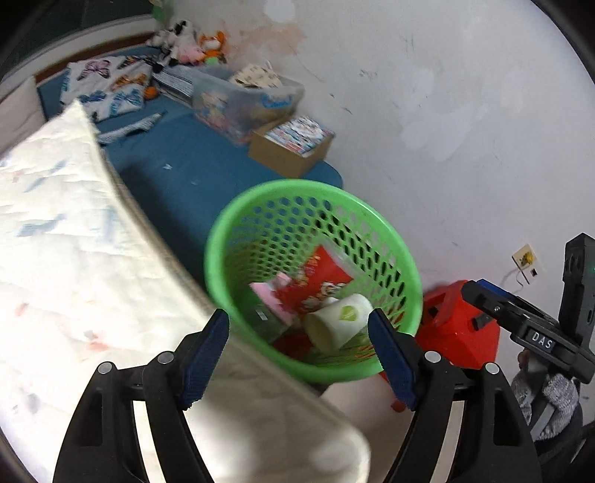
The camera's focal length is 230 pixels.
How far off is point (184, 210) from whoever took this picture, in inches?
Maybe 22.3 inches.

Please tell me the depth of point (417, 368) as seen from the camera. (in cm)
6.8 centimetres or so.

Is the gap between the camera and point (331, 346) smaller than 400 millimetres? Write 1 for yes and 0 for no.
1

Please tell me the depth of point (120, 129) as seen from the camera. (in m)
Roughly 0.674 metres from the viewpoint.

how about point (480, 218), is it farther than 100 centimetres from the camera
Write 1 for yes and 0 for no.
0

